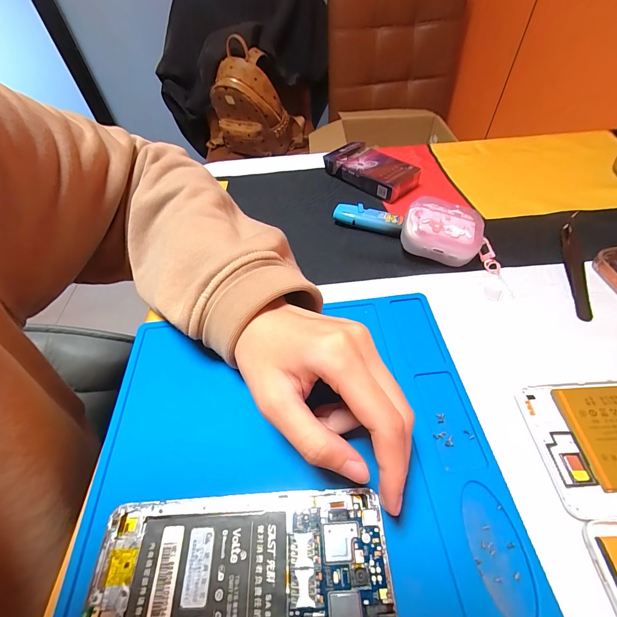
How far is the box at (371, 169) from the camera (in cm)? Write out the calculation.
Opposite edges: (330, 152), (412, 190)
Physical size ≈ 10.4 cm
Size in pixels = √((412 − 330)² + (190 − 152)²) = 90 px
Focal length ≈ 310 px
Depth = focal length × physical size / size in pixels = 310 × 10.4 / 90 = 35.8 cm
